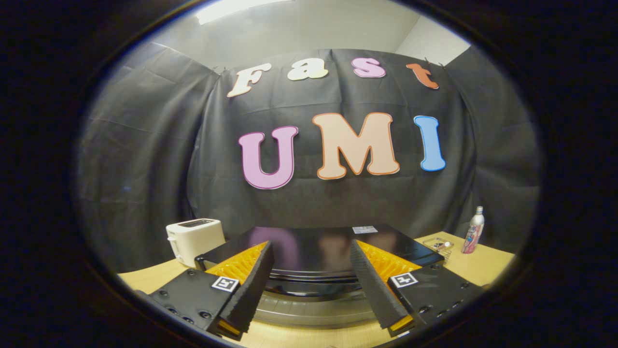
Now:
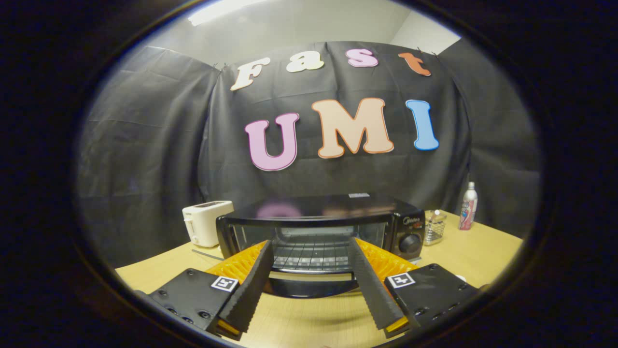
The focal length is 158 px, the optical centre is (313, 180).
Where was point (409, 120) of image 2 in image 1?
[417, 138]
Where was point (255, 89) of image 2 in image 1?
[252, 97]
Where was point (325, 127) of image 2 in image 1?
[326, 144]
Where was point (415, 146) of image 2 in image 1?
[421, 167]
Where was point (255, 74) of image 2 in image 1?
[254, 80]
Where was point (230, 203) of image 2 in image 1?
[218, 223]
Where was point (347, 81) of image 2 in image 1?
[352, 93]
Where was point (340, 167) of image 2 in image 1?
[340, 189]
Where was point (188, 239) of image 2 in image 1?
[174, 257]
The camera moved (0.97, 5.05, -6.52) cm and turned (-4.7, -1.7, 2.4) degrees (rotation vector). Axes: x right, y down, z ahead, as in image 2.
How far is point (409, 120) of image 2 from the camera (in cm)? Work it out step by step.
Same point in image 1: (417, 138)
Lens distortion: too large to triangulate
Estimated depth ≈ 62.0 cm
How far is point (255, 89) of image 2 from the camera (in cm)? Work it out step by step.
Same point in image 1: (252, 97)
Lens distortion: too large to triangulate
Estimated depth ≈ 75.6 cm
